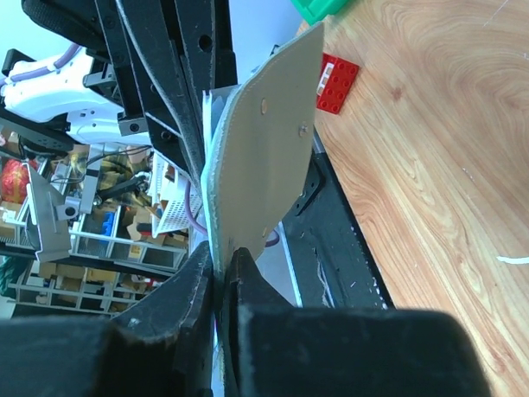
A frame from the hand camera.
Question: I need to center on the red block. Shift left or right?
Answer: Relative to my fingers, the red block is on my right.

Question: How far must you still advance to be level with the red block?
Answer: Along the tool axis, the red block sits beyond the tool tip by 33 centimeters.

